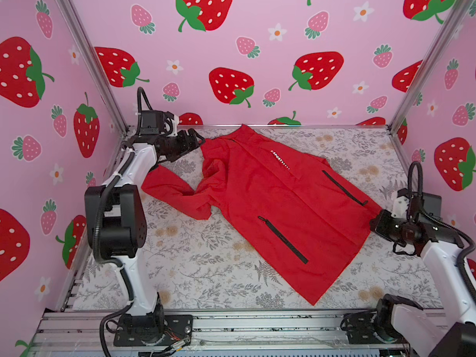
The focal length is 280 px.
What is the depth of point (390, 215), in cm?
75.3
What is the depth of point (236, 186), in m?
0.99
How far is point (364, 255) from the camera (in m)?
0.88
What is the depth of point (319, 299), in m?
0.80
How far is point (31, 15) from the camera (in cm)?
75.2
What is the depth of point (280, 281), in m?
0.83
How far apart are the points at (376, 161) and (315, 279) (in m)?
0.54
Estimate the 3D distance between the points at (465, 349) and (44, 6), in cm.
117.3
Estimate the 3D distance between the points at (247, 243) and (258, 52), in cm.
65.8
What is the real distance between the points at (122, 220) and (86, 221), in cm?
6.7
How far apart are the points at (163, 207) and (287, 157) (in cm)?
47.5
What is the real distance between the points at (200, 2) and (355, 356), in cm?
107.9
